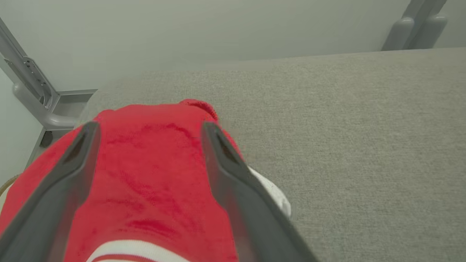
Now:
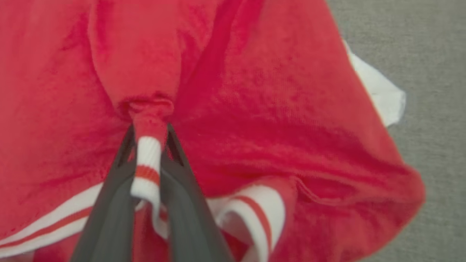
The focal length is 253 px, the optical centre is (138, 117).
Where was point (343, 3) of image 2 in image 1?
[242, 143]
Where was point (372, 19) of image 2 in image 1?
[259, 153]
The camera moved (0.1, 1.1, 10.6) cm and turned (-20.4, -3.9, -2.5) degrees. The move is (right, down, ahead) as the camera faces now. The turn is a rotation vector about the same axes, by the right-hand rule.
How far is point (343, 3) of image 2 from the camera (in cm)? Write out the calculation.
Match in image 1: (242, 143)
Lens distortion: too large to triangulate
Depth ≈ 16.2 cm
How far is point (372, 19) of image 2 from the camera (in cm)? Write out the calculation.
Match in image 1: (259, 153)
Lens distortion: too large to triangulate
Depth ≈ 15.3 cm
